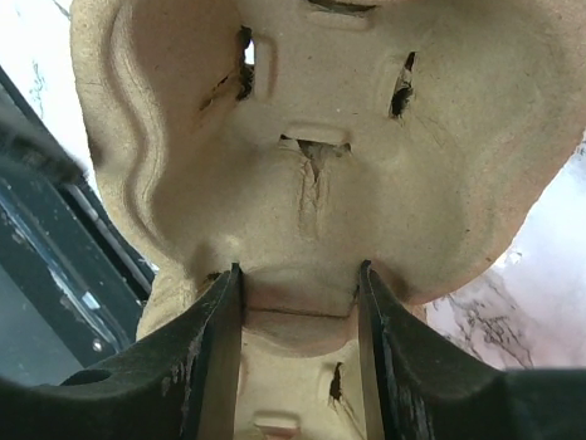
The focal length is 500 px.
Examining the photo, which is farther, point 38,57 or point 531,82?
point 38,57

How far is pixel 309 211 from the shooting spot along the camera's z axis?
0.467ft

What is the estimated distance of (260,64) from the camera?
125mm

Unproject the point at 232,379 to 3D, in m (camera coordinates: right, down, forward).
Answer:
(-0.014, 0.037, 0.116)

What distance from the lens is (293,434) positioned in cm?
20.4

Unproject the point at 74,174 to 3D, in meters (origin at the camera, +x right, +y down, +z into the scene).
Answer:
(-0.046, -0.010, 0.106)

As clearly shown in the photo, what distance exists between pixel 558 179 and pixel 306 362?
0.471 feet

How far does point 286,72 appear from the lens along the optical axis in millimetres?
126

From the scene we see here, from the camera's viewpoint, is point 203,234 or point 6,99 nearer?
point 203,234

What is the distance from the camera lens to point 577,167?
21.6 centimetres

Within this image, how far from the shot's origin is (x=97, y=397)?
0.058m

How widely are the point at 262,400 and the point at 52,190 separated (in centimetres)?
27.3

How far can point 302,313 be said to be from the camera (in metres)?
0.149

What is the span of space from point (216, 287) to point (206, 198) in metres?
0.026

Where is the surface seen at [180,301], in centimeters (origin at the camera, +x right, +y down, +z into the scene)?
(-3.2, 2.4, 14.6)

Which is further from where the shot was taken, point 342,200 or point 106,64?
point 342,200

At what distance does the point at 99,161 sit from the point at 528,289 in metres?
0.220

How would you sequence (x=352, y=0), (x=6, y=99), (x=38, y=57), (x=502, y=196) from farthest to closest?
(x=6, y=99)
(x=38, y=57)
(x=502, y=196)
(x=352, y=0)

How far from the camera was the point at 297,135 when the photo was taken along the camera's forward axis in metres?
0.139

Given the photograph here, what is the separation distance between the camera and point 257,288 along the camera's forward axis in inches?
5.71

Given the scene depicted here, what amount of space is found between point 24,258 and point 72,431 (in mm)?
441

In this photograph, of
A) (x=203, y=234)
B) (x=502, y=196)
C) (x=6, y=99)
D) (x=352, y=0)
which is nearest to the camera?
(x=352, y=0)

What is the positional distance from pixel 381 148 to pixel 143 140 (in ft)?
0.215
